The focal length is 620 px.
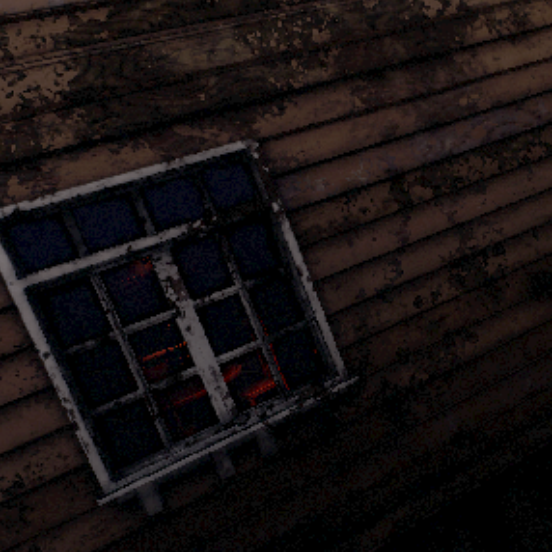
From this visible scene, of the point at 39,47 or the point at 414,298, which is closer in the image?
the point at 39,47

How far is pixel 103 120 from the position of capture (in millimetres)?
3438

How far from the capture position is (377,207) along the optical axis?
12.4 ft

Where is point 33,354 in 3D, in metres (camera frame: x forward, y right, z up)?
(3.28, -1.13, -0.39)

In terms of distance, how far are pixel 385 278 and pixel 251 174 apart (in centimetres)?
99

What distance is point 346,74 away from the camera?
149 inches

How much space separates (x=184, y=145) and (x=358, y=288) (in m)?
1.25

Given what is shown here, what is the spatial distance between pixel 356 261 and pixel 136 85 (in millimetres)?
1503

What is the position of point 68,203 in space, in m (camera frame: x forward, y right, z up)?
(3.38, -0.98, 0.35)

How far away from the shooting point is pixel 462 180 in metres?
3.93

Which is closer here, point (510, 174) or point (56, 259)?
point (510, 174)

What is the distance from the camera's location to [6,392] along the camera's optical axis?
323 cm

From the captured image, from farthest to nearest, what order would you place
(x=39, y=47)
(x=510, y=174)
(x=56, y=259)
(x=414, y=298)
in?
(x=56, y=259), (x=510, y=174), (x=414, y=298), (x=39, y=47)

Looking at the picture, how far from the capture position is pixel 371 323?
3710 millimetres

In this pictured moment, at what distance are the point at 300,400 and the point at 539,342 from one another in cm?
176

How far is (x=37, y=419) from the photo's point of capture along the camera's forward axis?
3.26 meters

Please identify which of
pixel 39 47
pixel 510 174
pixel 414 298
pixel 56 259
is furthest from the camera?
pixel 56 259

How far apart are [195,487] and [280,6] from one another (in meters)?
2.75

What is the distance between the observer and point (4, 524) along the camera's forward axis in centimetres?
319

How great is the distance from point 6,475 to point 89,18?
2.31 m

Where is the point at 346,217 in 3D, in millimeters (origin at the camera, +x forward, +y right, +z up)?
(3722, 455, 349)

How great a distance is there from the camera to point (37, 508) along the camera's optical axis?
322 cm
